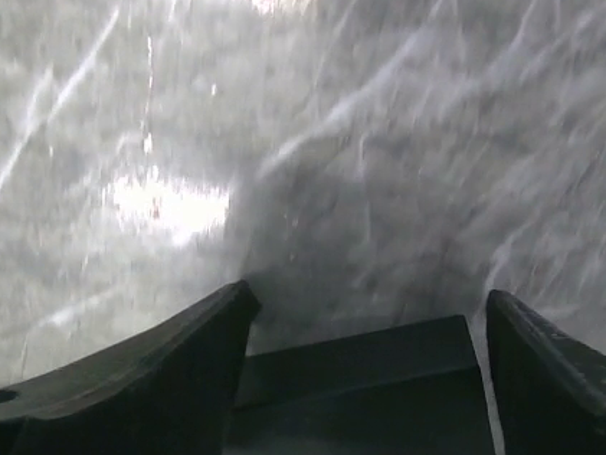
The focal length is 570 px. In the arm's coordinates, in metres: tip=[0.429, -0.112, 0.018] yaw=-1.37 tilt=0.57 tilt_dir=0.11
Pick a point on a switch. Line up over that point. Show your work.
Switch: pixel (363, 431)
Going straight down, the gripper lands at: (365, 293)
Offset right in the picture ≈ -0.001 m
Offset up in the picture ≈ -0.028 m
Picture right, in the arm's axes = (cos(yaw), sin(yaw)) = (cos(-1.37), sin(-1.37)) = (0.199, -0.980)
Picture up, in the arm's axes = (-sin(yaw), cos(yaw)) = (0.980, 0.199)
Move = offset right × picture right + offset up × picture up = -0.001 × (0.199, -0.980) + (-0.028) × (0.980, 0.199) = (-0.028, -0.005) m
Goal = tip + move = (0.429, -0.112) + (-0.028, -0.005) = (0.401, -0.117) m
Distance to move = √((-0.028)² + (-0.005)²) = 0.028 m
Lined up already (within 0.02 m)? 0.028 ≥ 0.02, so no
